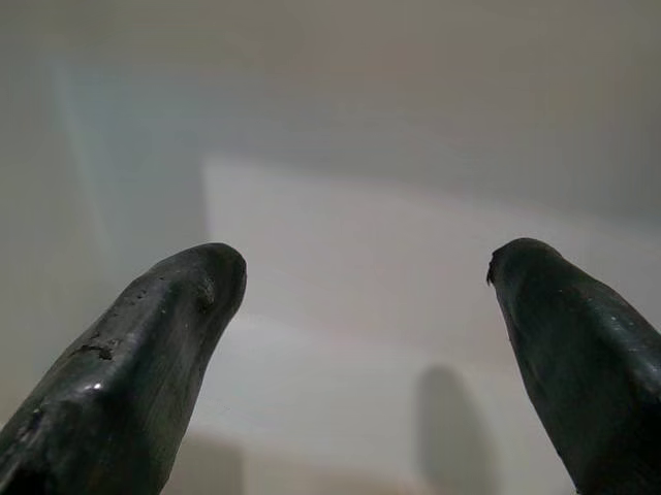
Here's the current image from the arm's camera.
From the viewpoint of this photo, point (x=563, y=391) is 7cm away.
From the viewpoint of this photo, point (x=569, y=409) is 7cm away.
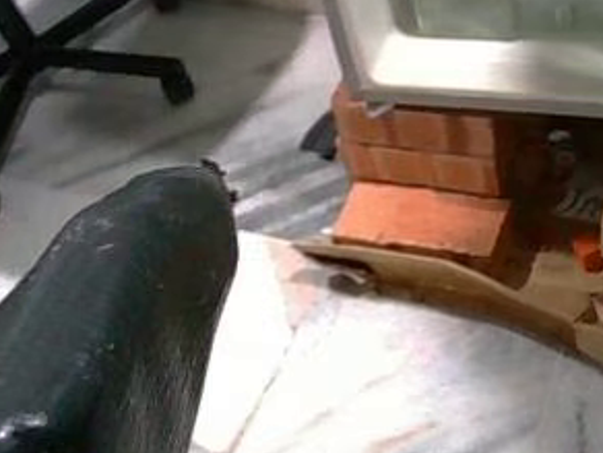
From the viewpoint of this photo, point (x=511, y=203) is 99cm away.
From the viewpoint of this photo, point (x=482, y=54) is 91cm away.
